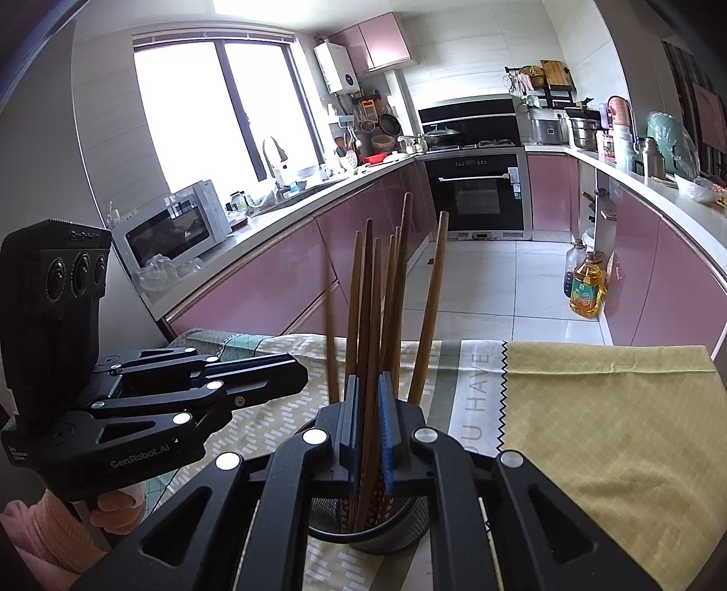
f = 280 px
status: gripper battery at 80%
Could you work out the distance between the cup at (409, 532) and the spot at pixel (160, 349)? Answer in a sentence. In the real scene, the cup at (409, 532) and the spot at pixel (160, 349) are separated by 20.5 cm, point to point.
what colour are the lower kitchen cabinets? pinkish purple
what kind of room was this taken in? it's a kitchen with counters along the sides and a tiled floor.
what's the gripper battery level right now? the gripper battery is at 80%.
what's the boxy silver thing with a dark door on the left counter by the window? it looks like a microwave.
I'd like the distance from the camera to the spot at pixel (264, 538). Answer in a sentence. The spot at pixel (264, 538) lies at roughly 4.2 cm from the camera.
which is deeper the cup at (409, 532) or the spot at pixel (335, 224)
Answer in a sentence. Of the cup at (409, 532) and the spot at pixel (335, 224), the more distant from the viewpoint is the spot at pixel (335, 224).
